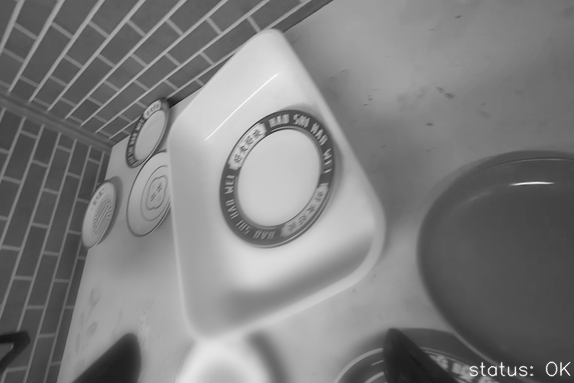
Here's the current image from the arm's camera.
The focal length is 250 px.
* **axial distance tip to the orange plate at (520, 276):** 8.4 cm
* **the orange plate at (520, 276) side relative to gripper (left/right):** right
